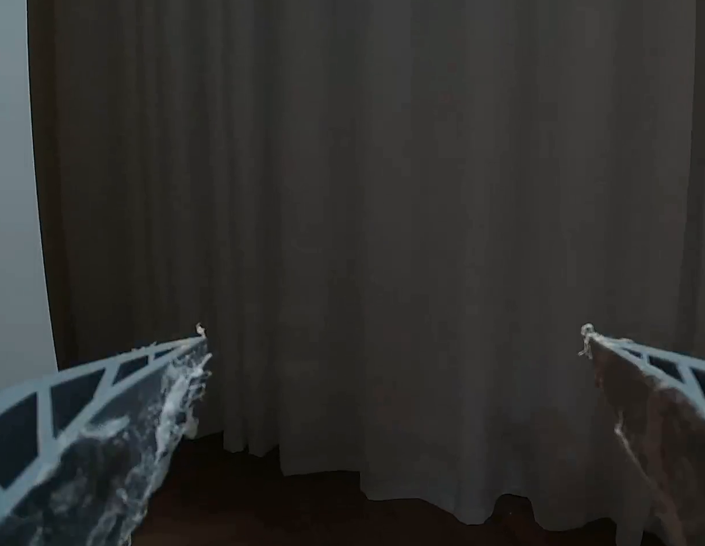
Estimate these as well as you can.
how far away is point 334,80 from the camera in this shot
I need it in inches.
The depth is 50.3 inches.
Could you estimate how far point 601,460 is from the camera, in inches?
Depth: 49.6 inches.
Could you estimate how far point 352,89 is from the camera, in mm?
I'd say 1269 millimetres.
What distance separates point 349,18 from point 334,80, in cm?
Close to 14.6 centimetres.
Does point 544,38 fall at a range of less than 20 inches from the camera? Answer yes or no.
no
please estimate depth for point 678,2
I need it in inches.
Approximately 35.7 inches.
